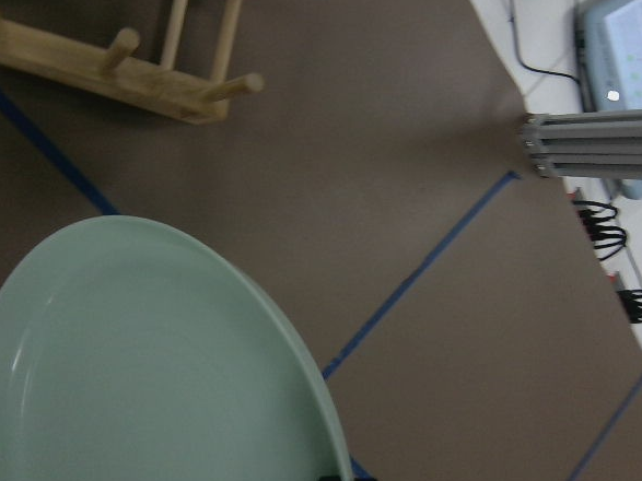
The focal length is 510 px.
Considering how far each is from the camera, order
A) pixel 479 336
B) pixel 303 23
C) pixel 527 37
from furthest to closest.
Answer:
pixel 527 37
pixel 479 336
pixel 303 23

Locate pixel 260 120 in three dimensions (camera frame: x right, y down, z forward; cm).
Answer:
(-5.0, -10.0, 42.3)

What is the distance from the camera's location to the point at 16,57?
1.014 ft

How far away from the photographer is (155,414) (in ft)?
0.694

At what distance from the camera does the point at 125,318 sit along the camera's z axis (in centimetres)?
21.8

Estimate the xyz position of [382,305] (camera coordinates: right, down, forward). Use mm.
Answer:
(60, 64, 502)

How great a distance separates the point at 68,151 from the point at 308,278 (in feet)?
0.723

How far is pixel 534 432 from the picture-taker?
0.621m

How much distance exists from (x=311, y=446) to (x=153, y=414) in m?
0.070

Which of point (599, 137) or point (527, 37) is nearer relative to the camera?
point (599, 137)

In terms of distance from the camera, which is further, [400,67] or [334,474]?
[400,67]

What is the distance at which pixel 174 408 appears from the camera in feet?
0.684

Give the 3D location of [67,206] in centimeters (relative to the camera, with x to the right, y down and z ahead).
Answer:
(-18.4, -2.5, 36.6)

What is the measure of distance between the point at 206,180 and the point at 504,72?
35.6cm

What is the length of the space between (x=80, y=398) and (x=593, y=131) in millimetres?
478

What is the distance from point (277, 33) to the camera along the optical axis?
0.422 metres

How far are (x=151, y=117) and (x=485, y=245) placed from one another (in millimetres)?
362

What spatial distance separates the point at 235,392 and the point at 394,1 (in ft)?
1.345

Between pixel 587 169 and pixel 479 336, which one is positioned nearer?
pixel 587 169

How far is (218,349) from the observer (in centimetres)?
20.3

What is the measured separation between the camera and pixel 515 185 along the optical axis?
0.567 meters

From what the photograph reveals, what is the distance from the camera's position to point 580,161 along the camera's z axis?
0.504 meters

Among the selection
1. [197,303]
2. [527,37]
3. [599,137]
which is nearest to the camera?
[197,303]
